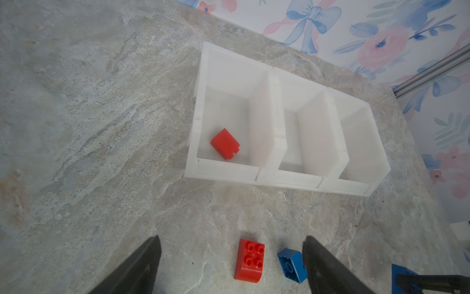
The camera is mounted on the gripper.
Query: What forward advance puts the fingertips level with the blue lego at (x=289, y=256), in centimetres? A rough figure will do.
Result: 9 centimetres
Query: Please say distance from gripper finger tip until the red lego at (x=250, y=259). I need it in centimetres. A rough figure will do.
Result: 15 centimetres
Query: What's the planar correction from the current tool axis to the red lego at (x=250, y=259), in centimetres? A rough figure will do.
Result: 3 centimetres to the right, 13 centimetres down
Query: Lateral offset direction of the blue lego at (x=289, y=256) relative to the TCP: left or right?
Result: right
